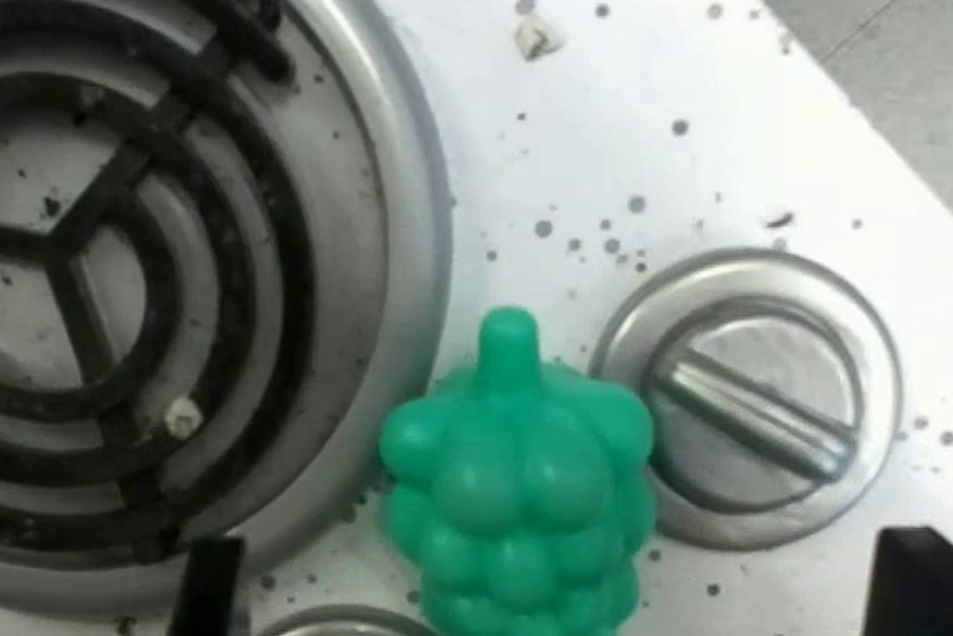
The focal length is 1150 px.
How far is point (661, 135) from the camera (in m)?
0.196
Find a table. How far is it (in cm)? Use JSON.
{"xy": [695, 174], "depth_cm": 19.7}
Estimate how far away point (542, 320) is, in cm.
20.4
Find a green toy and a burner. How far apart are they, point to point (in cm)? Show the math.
Green toy: pixel (523, 530), depth: about 18.1 cm
Burner: pixel (50, 245), depth: about 20.3 cm
Difference across the image: about 9.4 cm
Depth difference = 20.3 - 18.1 = 2.2 cm
Straight-line distance = sqrt(difference across the image^2 + depth difference^2) = sqrt(9.4^2 + 2.2^2) = 9.7 cm
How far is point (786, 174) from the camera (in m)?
0.196
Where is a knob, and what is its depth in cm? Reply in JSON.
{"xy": [753, 400], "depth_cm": 19.6}
